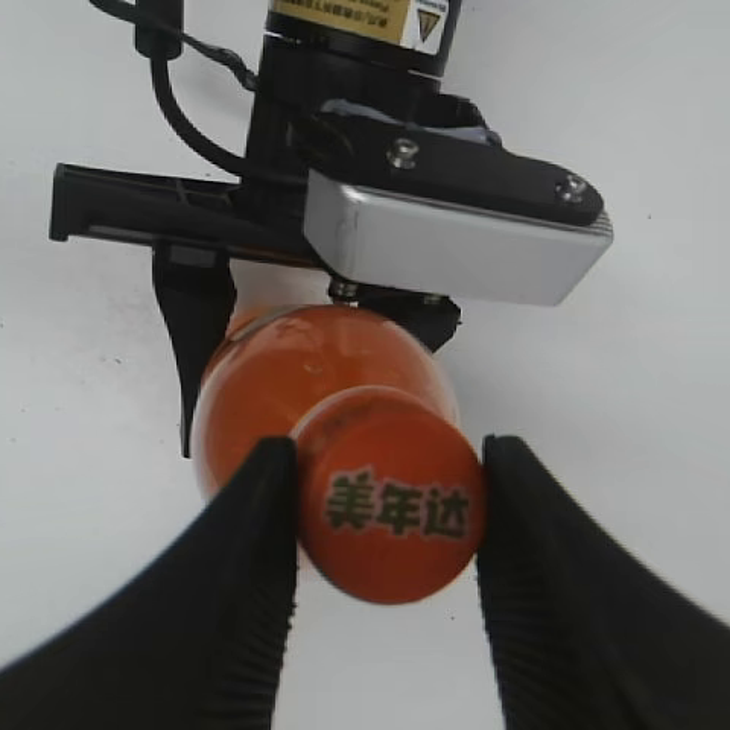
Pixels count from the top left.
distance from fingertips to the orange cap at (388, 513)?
Approx. 17 mm

